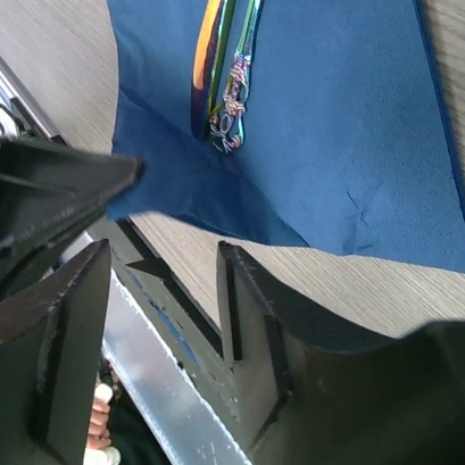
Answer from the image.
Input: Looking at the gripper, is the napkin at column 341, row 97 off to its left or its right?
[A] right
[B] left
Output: [A]
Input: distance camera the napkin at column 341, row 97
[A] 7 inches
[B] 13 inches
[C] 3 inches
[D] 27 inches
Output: [A]
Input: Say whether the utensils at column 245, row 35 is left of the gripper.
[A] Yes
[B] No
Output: [B]
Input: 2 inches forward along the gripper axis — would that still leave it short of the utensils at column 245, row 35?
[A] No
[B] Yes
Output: [B]
